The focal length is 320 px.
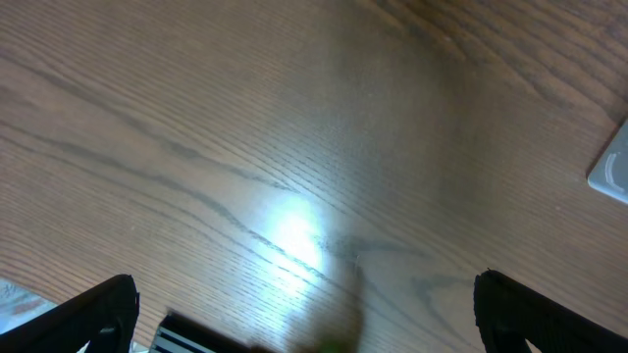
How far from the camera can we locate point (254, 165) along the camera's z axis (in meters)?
0.326

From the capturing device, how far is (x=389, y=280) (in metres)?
0.339

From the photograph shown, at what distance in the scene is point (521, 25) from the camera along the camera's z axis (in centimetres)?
27.6

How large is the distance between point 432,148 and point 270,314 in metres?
0.252

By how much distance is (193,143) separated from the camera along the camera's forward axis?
32.7 centimetres

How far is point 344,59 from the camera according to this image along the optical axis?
0.297 metres

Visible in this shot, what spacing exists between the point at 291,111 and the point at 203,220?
15.2 cm

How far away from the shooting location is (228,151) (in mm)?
326

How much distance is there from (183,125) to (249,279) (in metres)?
0.181

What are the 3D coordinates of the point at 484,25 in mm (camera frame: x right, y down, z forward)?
(149, -134, 279)

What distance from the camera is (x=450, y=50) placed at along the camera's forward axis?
0.286 metres

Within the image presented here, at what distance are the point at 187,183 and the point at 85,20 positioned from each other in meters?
0.189

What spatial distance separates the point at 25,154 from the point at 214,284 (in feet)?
0.834

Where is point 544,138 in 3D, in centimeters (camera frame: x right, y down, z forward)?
(21.3, -3.6, 29.4)

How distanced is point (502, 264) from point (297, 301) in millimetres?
219

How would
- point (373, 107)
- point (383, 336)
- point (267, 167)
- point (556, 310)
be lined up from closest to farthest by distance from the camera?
1. point (556, 310)
2. point (373, 107)
3. point (267, 167)
4. point (383, 336)

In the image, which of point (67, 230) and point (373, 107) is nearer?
point (373, 107)

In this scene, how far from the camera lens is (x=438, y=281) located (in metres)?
0.333

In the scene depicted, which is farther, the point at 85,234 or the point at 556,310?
the point at 85,234

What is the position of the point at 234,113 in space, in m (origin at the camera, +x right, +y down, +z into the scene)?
(-0.081, -0.064, 0.317)

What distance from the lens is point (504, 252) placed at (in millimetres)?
320

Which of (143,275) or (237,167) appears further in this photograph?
(143,275)

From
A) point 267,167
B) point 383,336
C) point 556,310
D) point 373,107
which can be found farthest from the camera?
point 383,336
